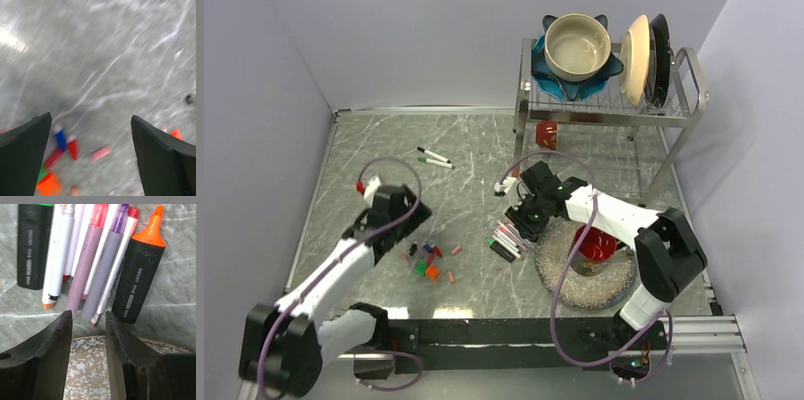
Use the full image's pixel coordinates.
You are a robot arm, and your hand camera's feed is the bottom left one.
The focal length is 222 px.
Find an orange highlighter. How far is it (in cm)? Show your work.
Location: (139, 274)
Edge pixels: (124, 257), (156, 269)
Size in pixels = sqrt((156 - 124)**2 + (269 - 257)**2) = 34 px
Real size ~ 2.7 cm
Distance = focal length * real size / size in pixels = 222 * 2.7 / 34 = 17.6 cm
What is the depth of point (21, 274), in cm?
19.1
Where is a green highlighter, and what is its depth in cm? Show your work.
Location: (35, 239)
Edge pixels: (18, 227), (50, 227)
Size in pixels = 50 - 18 = 32 px
Real size ~ 2.6 cm
Distance = focal length * real size / size in pixels = 222 * 2.6 / 32 = 18.0 cm
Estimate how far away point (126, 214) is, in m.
0.163
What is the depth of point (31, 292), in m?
0.211
